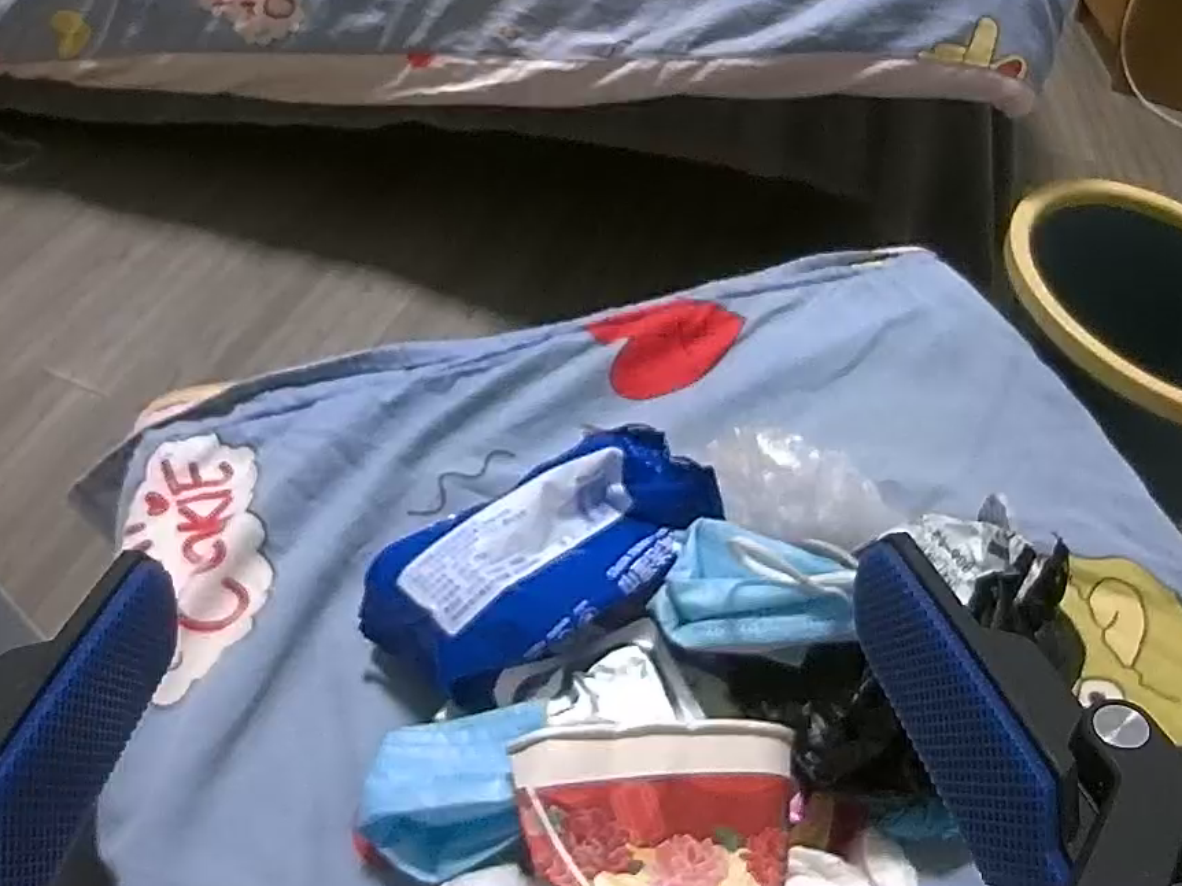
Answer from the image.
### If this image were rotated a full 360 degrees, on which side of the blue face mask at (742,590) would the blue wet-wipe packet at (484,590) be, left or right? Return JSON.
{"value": "left"}

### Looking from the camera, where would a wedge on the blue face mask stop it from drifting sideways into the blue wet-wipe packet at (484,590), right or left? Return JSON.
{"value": "left"}

